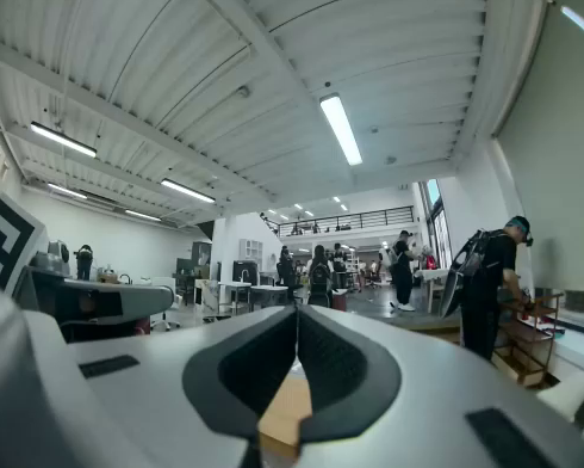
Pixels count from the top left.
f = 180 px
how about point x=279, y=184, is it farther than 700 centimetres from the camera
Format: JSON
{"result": false}
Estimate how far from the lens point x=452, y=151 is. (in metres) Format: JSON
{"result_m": 2.165}
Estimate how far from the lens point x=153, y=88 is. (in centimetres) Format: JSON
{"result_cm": 127.9}
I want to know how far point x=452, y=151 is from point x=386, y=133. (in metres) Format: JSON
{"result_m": 1.378}
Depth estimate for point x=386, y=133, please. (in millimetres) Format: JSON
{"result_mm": 2018}
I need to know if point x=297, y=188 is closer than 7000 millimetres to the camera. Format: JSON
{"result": true}
